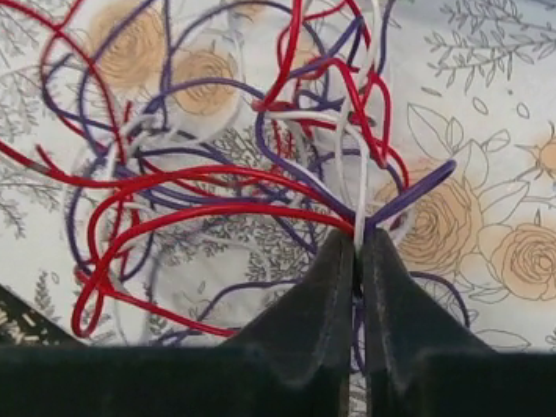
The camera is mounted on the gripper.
Estimate depth: the knot near (265, 105).
A: 23.1 cm B: 14.9 cm
-> A
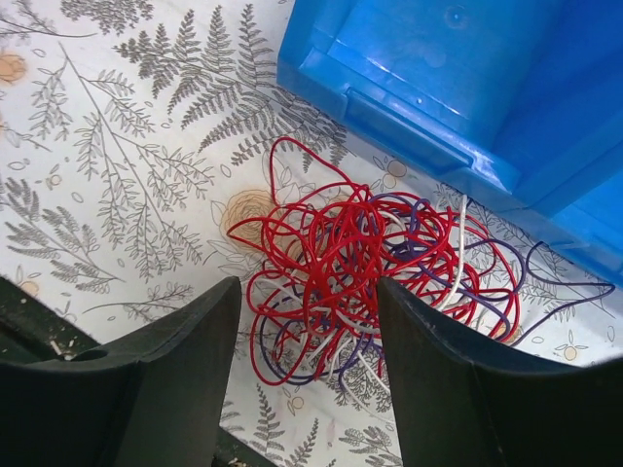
Estimate depth: the point at (299, 170).
A: 24.4 cm B: 13.7 cm
-> A
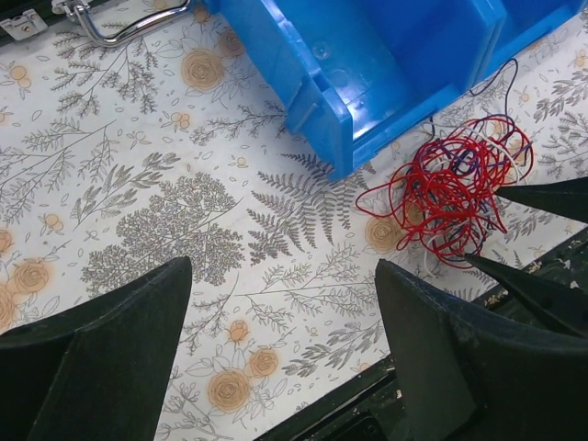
Estimate depth: the point at (388, 355).
A: 23.1 cm B: 14.3 cm C: 8.9 cm D: 37.2 cm
-> D
